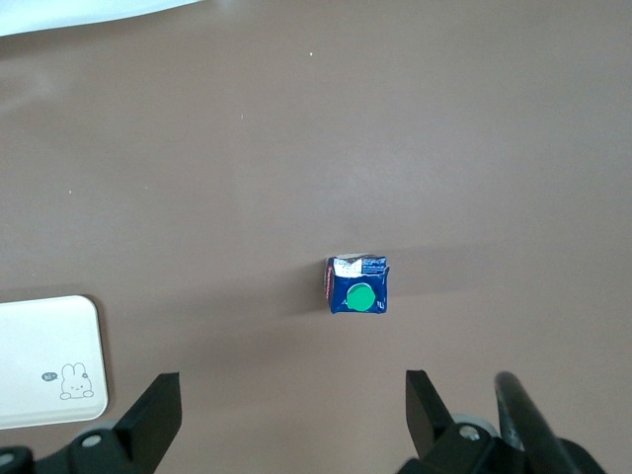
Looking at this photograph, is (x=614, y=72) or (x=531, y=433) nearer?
(x=531, y=433)

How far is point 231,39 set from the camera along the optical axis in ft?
2.083

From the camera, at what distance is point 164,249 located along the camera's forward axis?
653 millimetres

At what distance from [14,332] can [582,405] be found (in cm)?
98.6

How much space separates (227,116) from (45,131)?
31.7 centimetres

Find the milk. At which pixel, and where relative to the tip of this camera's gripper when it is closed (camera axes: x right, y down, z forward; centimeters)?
(356, 285), offset (5.6, -0.4, 28.5)

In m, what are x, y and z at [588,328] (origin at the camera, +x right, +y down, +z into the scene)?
(0.456, 0.152, 0.640)

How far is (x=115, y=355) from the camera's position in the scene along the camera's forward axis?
0.662 metres

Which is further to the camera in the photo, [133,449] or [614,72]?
[614,72]

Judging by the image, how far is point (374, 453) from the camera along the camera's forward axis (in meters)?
0.659

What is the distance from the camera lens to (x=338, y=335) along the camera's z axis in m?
0.651

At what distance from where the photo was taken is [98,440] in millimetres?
104

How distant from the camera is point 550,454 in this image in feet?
0.307

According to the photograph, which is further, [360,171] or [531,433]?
[360,171]

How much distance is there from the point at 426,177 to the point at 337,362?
1.143 ft

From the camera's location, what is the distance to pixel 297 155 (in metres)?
0.641

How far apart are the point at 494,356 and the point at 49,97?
87.9cm

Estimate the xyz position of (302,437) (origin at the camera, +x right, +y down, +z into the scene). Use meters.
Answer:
(-0.027, 0.347, 0.660)
